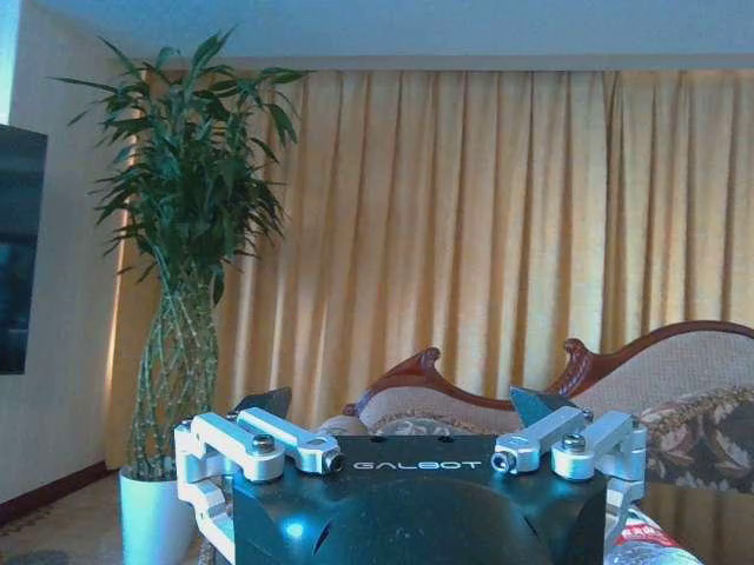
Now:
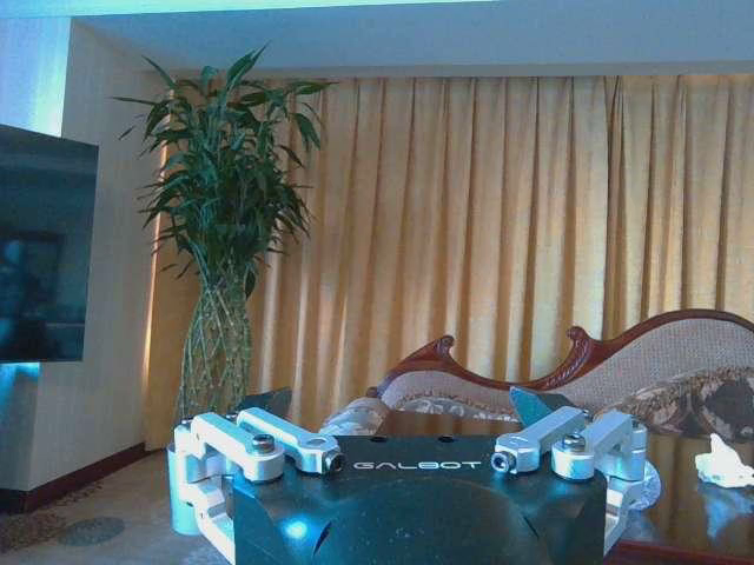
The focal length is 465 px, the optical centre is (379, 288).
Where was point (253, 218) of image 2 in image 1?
[220, 217]
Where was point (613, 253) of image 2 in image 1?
[612, 260]
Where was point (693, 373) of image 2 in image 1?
[704, 393]
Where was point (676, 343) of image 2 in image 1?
[684, 358]
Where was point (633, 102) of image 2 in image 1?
[633, 99]
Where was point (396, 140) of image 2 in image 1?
[381, 137]
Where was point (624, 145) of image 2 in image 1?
[624, 144]
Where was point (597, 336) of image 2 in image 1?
[596, 349]
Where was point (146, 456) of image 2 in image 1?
[103, 477]
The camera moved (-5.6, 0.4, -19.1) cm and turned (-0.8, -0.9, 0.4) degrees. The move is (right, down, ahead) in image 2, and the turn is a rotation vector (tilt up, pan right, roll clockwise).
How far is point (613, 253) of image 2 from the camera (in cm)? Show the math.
Match in image 1: (612, 260)
Lens distortion: small
With the camera's turn undone = (612, 260) rotated by (0.8, 0.9, -0.4) degrees = (621, 252)
Disparity in x = 621 − 613 = 8 px, too small to triangulate
Depth by eye ≈ 252.7 cm
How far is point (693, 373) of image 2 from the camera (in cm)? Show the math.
Match in image 1: (704, 393)
Lens distortion: small
With the camera's turn undone = (704, 393) rotated by (0.8, 0.9, -0.4) degrees = (715, 385)
Disparity in x = 715 − 693 = 22 px
Pixels from centre = 715 − 379 = 336 px
Depth = (focal length × move right − pixels from centre × move ahead) / disparity = (465 × (-5.6) − 336 × (-19.1)) / 22 = (-2604 − (-6417.6)) / 22 = 3813.6 / 22 = 173.3 cm
